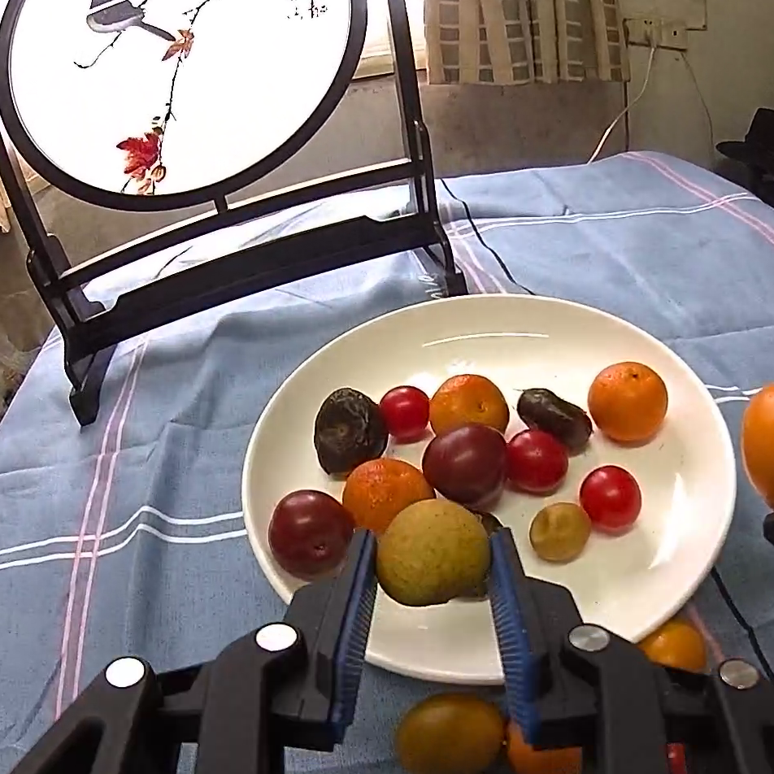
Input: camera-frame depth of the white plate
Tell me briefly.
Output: I'd say 18.6 cm.
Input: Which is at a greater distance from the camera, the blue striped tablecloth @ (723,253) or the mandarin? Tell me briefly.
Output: The blue striped tablecloth is farther.
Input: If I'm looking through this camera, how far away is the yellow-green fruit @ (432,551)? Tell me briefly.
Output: I'd say 10.8 cm.
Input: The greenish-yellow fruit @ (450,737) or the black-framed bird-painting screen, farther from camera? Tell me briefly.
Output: Probably the black-framed bird-painting screen.
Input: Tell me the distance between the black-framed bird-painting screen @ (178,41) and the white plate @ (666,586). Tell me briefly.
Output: 46.0 cm or so.
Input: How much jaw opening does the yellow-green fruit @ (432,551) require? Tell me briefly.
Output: My estimate is 2.6 cm.
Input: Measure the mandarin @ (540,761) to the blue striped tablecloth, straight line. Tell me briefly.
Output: Around 48.1 cm.
